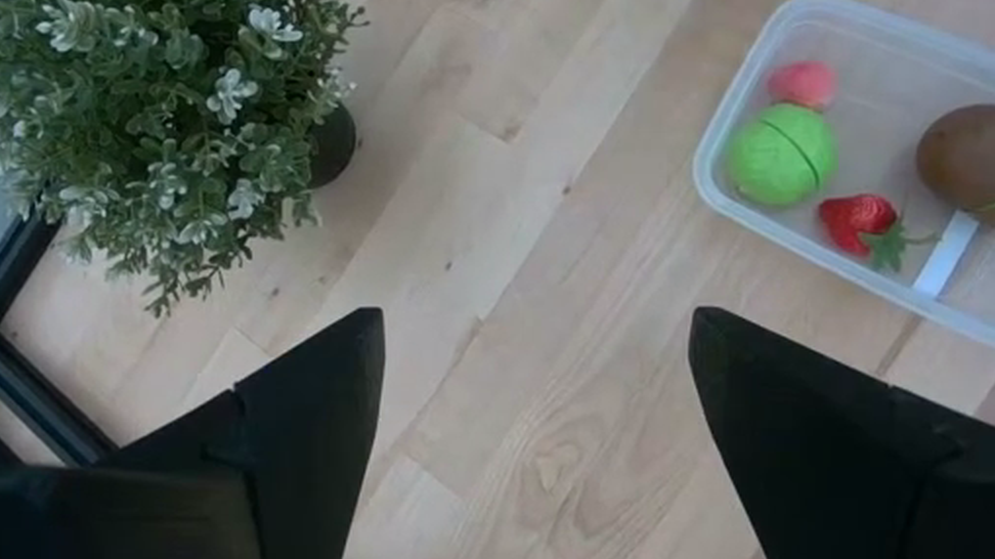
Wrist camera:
To get the green ball out of the picture by the longest sideways route, do I slide it right or left? Answer: left
If the image were rotated by four quarter turns, would the small strawberry near (863, 223) sit on the left or right? Answer: right
If the goal is to get the small strawberry near (863, 223) nearer the photo's vertical midline, should I tap its left or right side? Answer: right
